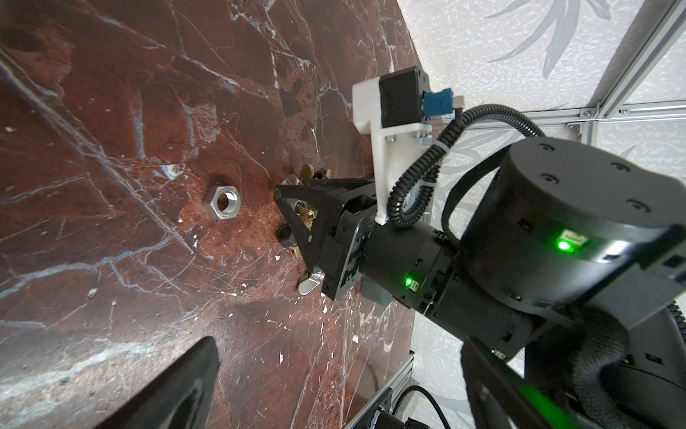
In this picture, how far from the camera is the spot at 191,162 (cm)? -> 17.3
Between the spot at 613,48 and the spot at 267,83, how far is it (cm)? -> 68.3
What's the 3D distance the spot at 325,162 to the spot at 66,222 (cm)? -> 22.5
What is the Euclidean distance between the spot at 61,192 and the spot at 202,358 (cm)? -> 11.9
